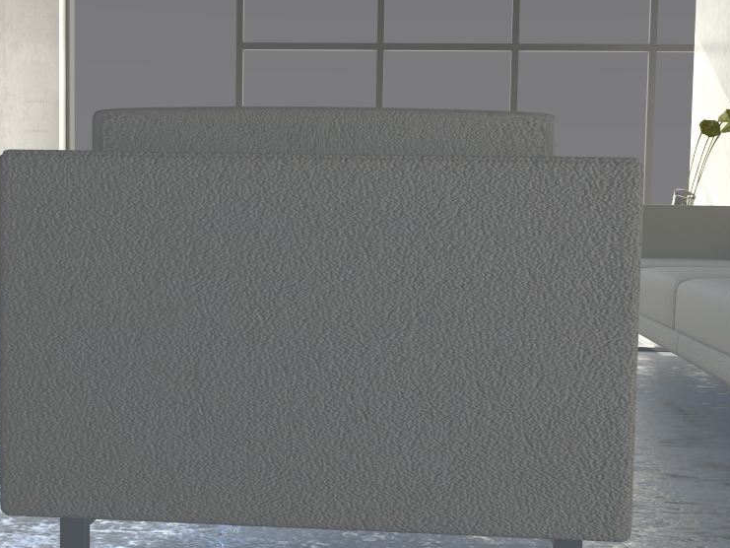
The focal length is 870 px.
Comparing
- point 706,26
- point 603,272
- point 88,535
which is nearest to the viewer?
point 603,272

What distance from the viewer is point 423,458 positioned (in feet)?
3.30

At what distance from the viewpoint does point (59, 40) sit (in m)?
6.28

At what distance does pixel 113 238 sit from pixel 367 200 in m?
0.30

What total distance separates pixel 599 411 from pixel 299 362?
345 millimetres

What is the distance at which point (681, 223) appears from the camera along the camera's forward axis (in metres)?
3.48

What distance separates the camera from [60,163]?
1.02 metres

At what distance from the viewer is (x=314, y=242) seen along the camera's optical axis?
1.00 m

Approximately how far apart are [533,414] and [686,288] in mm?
1454

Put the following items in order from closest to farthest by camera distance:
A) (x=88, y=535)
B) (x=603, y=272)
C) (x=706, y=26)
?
(x=603, y=272) → (x=88, y=535) → (x=706, y=26)

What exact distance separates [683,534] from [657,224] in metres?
2.22

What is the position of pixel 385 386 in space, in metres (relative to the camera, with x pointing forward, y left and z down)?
(1.01, -0.02, 0.13)

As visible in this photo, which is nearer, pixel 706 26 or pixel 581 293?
pixel 581 293

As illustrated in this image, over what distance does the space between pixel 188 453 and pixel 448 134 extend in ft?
1.60

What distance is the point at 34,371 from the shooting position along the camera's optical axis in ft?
3.40

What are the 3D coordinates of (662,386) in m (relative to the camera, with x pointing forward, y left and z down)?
(2.77, -0.94, 0.36)

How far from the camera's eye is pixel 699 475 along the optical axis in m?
1.81

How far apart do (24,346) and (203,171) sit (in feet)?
0.98

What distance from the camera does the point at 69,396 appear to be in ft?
3.40

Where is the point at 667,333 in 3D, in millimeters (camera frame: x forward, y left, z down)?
(2498, -867, 171)

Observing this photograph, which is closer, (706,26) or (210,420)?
(210,420)

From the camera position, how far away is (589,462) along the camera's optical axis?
0.99 m

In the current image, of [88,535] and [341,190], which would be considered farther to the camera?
[88,535]
